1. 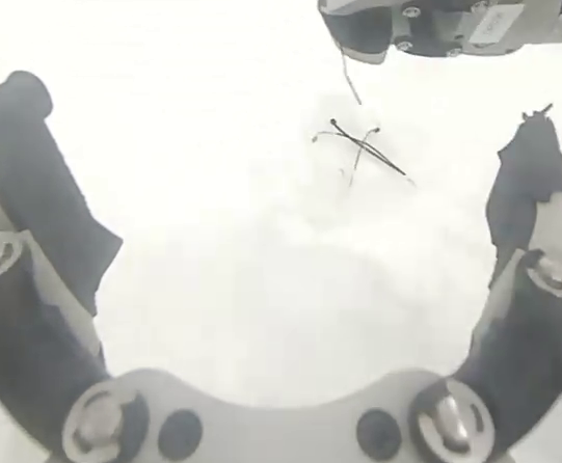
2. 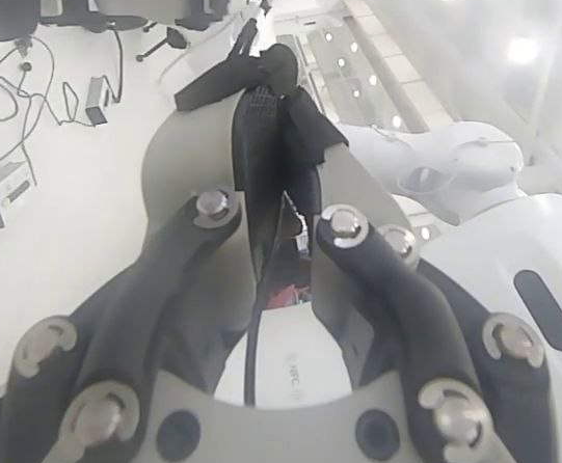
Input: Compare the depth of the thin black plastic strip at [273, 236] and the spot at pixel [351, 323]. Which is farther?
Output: the thin black plastic strip at [273, 236]
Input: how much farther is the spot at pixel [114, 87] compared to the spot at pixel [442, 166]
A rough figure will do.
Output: about 207 centimeters
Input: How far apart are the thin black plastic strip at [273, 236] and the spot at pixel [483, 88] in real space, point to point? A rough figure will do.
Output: about 543 centimeters
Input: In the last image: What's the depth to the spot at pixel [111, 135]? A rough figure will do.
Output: about 253 centimeters
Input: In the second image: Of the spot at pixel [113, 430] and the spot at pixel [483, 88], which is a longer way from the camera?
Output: the spot at pixel [483, 88]
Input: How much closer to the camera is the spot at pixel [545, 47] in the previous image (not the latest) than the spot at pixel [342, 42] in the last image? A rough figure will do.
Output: 512 centimeters
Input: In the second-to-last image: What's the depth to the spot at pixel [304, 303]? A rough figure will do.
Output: about 35 centimeters
